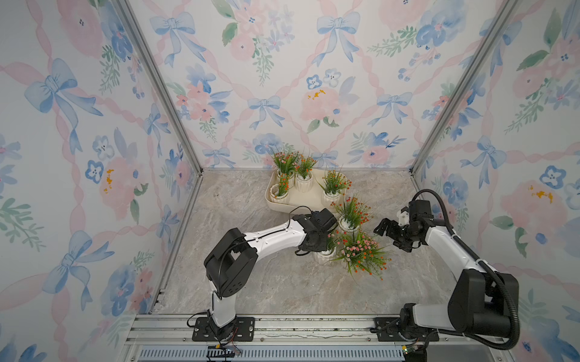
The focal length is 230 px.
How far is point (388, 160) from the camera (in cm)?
123.6
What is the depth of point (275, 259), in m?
0.920
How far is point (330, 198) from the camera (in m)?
1.024
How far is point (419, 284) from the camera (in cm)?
85.5
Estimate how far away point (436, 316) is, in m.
0.560
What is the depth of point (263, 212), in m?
1.059
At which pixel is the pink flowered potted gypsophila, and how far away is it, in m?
(285, 162), 1.042 m
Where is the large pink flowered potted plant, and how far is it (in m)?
(361, 253), 0.763 m
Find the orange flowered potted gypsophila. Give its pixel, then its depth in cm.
(281, 189), 102.9 cm
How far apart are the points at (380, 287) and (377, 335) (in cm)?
16.4
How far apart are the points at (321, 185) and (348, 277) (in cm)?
39.2
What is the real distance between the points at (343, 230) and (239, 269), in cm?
55.5
